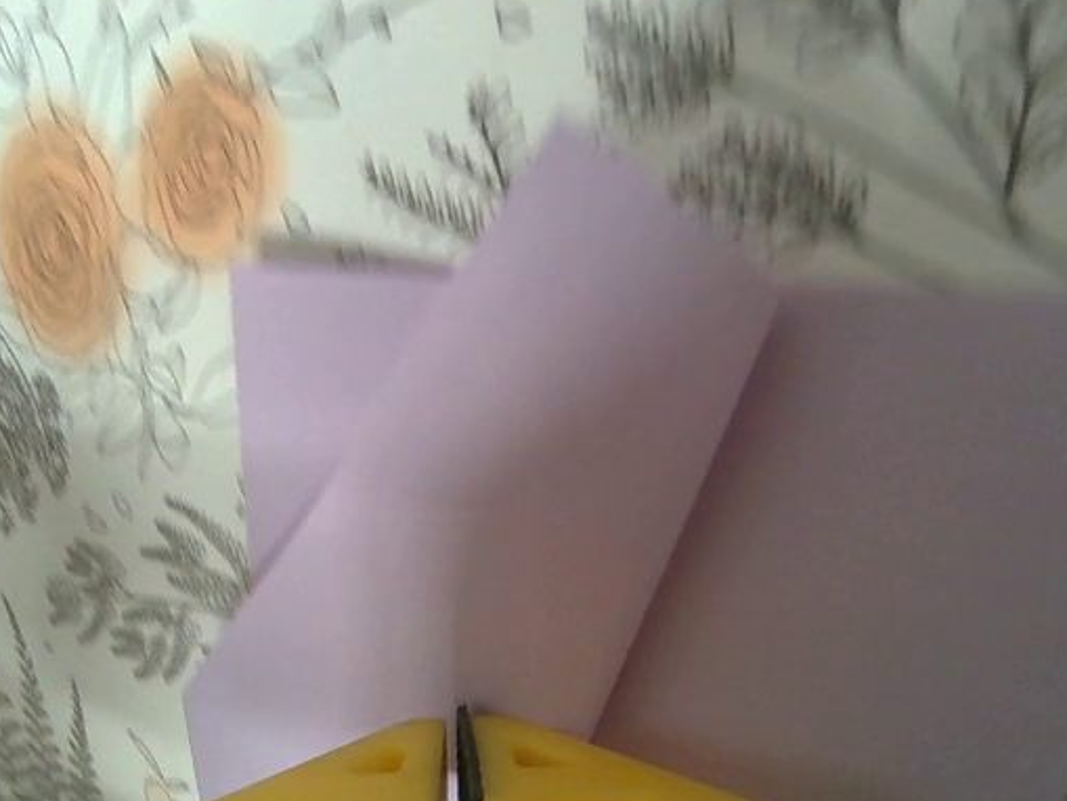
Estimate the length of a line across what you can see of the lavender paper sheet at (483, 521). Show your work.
Physical span ≈ 4.0 cm
Edge pixels: (350, 438), (640, 619)
Apparent span = √((640 - 350)² + (619 - 438)²) = 342 px
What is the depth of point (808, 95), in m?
0.069
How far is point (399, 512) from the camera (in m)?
0.094
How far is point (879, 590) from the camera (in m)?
0.071
